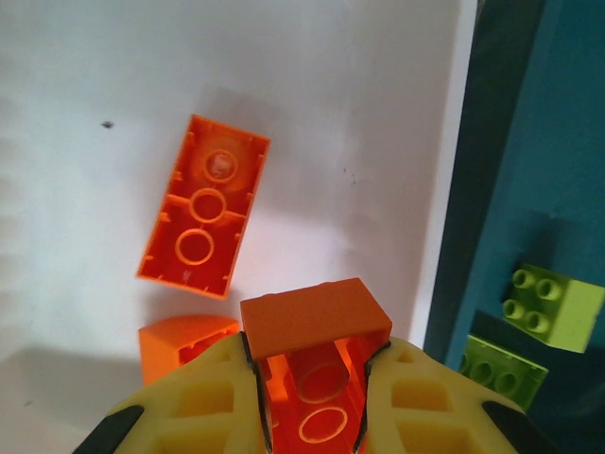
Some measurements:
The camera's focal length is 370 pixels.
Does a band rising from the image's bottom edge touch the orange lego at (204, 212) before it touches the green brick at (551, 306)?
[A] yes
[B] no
B
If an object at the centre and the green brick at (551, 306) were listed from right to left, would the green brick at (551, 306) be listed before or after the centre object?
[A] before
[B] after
A
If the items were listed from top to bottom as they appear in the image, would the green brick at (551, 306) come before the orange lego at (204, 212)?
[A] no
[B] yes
A
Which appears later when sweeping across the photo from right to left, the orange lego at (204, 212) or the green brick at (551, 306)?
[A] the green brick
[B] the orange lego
B
